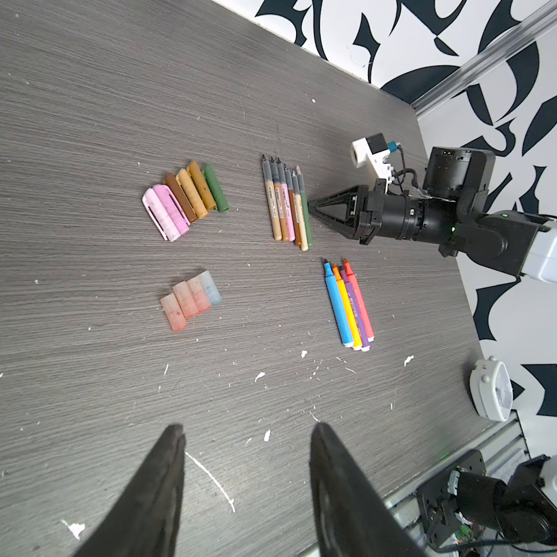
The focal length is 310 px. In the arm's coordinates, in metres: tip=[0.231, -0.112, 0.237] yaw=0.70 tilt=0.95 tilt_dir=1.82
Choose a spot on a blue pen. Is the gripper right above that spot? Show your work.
Blue pen: at (328, 273)
Spot straight below the gripper: (109, 410)
Error right in the image ≈ 0.282 m
Error up in the image ≈ 0.165 m
Image right, in the arm's axes = (cos(yaw), sin(yaw)) = (cos(0.70), sin(0.70)) = (0.765, 0.644)
Image up, in the arm's axes = (-sin(yaw), cos(yaw)) = (-0.644, 0.765)
Move = error right × image right + error up × image up = 0.282 × (0.765, 0.644) + 0.165 × (-0.644, 0.765) = (0.109, 0.308) m
New position = tip + move = (0.231, -0.112) + (0.109, 0.308) = (0.340, 0.196) m
Length of the move = √(0.109² + 0.308²) = 0.327 m
Lined up (within 0.02 m)? 0.327 ≥ 0.02, so no
